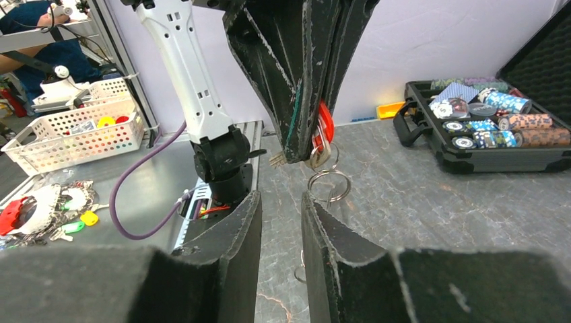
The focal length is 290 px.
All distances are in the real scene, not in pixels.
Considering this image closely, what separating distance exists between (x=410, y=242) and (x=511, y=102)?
378mm

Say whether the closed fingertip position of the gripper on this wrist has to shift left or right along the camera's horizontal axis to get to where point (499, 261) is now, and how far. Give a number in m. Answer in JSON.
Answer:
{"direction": "right", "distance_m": 0.026}

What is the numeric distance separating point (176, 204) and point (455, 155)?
1.655ft

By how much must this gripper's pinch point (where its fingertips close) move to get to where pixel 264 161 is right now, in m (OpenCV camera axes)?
(-0.041, -0.020, 0.495)

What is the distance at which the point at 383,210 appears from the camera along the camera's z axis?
0.475 meters

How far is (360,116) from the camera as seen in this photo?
806 millimetres

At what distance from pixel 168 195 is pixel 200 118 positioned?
0.233m

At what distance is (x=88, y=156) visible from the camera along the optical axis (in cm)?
72.5

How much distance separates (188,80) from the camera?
0.405 meters

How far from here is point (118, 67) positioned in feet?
2.240

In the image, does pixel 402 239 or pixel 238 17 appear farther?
pixel 402 239

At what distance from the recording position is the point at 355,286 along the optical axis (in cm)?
4.8

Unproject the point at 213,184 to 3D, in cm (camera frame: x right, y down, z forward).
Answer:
(-11.9, 3.7, 49.3)

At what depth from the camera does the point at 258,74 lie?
0.159 meters

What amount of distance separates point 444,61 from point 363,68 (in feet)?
0.667

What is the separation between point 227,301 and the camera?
2.37 inches

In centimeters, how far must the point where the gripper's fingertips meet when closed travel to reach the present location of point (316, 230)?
5.9

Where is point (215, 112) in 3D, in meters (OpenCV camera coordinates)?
(-0.103, -0.074, 0.435)

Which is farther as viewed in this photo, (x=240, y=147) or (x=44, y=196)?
(x=44, y=196)

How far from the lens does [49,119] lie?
0.822m

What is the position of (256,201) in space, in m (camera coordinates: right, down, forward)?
(-0.012, 0.017, 0.125)

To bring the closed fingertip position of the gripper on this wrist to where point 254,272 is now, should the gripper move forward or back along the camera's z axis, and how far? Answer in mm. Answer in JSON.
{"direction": "back", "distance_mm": 45}

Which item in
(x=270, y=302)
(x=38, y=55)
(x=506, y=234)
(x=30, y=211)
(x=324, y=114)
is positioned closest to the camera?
(x=324, y=114)

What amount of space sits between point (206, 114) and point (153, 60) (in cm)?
37.9

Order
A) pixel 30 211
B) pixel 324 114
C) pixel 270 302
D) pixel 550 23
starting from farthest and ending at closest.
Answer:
pixel 550 23, pixel 30 211, pixel 270 302, pixel 324 114

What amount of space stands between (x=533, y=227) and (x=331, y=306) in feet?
1.627
